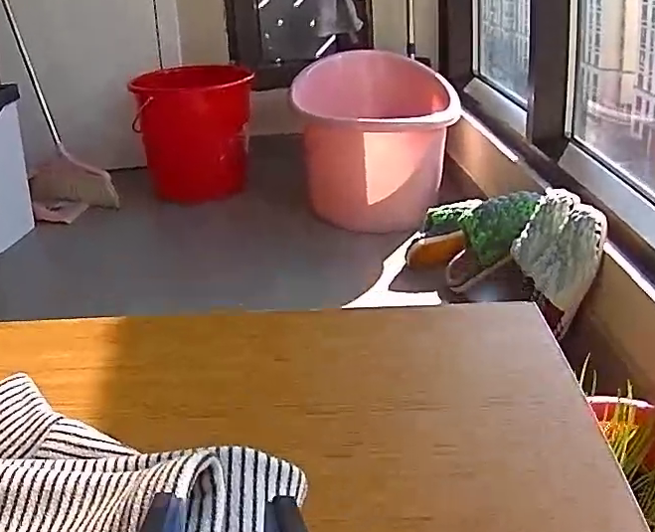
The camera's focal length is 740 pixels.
### How far is point (x=209, y=291) from where the picture was taken?
1) 61 inches
2) 110 inches
1)

### What distance separates the wooden table seen at (x=410, y=411) from the camera?
1) 12 inches
2) 4 inches
3) 22 inches
4) 7 inches
1)

### is point (x=180, y=36) behind point (x=379, y=335) depth-wise
1) Yes
2) No
1)

### Point (x=22, y=110) vs point (x=367, y=429): is the first one farther from the camera?
1) Yes
2) No
1)

### What's the distance from my viewpoint to point (x=556, y=458)?
1) 16 inches
2) 11 inches
2)

